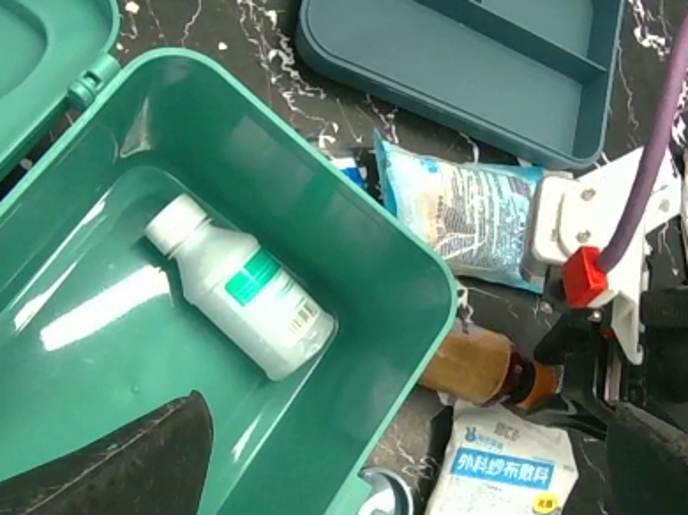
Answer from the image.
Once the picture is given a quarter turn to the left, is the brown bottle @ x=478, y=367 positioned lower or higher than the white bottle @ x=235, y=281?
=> Higher.
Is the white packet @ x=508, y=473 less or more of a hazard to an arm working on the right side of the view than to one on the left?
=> More.
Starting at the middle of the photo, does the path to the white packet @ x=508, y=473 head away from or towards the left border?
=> Away from.
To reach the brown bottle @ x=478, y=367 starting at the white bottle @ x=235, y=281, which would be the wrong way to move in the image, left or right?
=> Left.
